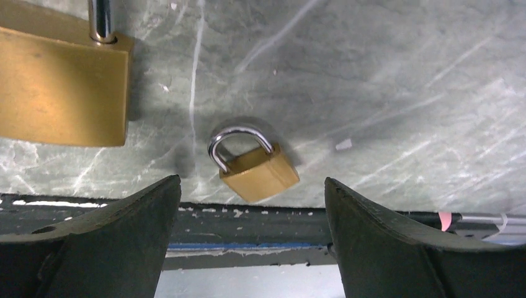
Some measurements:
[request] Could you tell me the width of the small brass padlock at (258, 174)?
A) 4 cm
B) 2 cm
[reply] A
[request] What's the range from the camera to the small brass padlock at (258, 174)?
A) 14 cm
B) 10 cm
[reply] A
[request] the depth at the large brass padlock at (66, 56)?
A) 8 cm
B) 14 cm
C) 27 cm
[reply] A
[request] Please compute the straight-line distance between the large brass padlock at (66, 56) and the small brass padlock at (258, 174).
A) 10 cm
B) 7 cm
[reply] A
